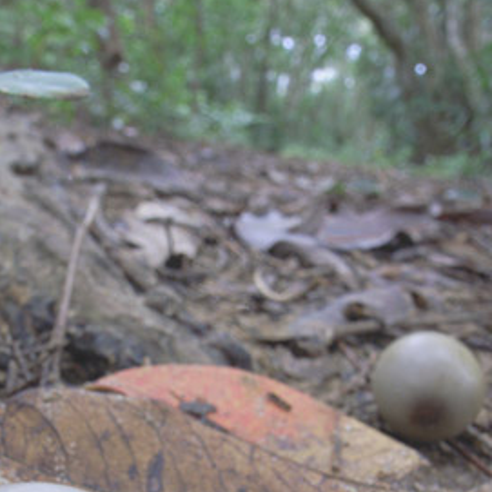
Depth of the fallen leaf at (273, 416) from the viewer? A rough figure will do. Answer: 0.19 metres
